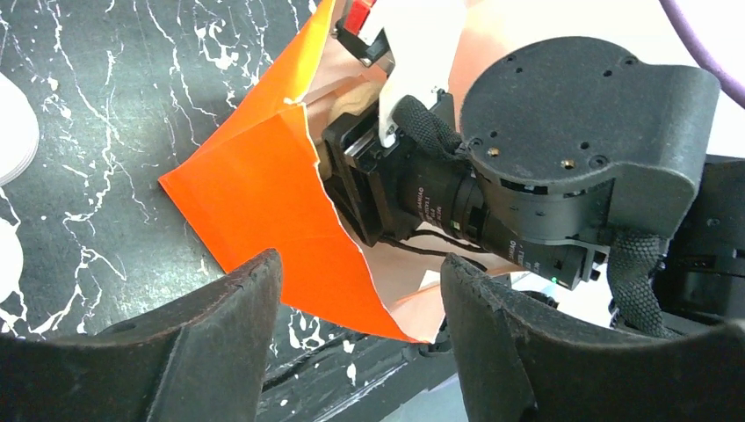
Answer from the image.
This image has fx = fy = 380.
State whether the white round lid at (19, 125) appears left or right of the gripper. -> Left
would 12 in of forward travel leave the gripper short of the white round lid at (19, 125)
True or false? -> False
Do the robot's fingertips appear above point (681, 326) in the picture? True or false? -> True
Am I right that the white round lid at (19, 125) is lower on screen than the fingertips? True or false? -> False
